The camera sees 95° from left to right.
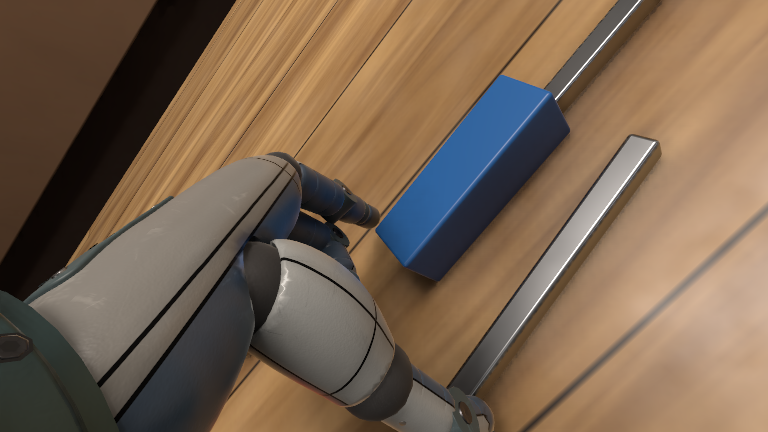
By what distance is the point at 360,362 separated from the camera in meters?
0.088

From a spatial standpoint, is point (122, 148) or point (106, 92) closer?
point (106, 92)

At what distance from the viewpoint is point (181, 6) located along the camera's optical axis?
1637 mm

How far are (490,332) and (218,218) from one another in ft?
0.387

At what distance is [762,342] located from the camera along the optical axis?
4.28 inches

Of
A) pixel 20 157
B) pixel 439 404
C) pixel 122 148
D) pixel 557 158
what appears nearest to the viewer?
pixel 439 404

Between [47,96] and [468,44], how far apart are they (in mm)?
1842

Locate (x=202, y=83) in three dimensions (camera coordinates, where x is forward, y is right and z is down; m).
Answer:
(0.672, -0.342, -0.249)

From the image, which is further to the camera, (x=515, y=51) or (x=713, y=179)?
(x=515, y=51)

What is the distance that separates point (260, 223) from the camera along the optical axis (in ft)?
0.292

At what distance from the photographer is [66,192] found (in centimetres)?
183.9

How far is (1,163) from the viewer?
4.778 feet

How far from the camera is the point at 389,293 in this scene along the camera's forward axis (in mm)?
207

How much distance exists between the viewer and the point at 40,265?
6.486 feet

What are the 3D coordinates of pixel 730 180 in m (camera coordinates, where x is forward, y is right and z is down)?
(0.127, 0.124, -0.013)

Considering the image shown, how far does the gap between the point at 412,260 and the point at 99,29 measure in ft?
5.869

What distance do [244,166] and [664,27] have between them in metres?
0.191

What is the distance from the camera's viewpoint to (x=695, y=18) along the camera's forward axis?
155mm

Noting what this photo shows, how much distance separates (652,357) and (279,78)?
439mm

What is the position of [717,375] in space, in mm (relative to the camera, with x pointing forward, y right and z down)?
(112, 105, 50)

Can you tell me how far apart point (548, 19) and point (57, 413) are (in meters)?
0.251

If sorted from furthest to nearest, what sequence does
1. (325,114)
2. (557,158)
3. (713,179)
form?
(325,114) > (557,158) > (713,179)

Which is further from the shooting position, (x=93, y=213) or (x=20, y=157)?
(x=93, y=213)
